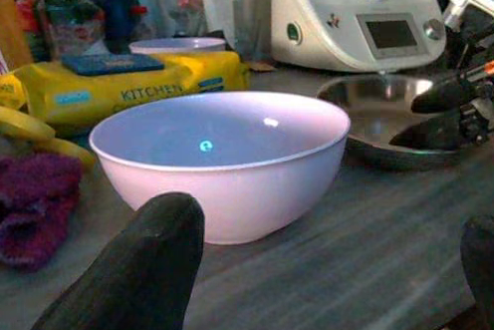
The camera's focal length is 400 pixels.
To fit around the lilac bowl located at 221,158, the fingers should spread 5 in.
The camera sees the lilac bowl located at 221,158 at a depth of 11 in.
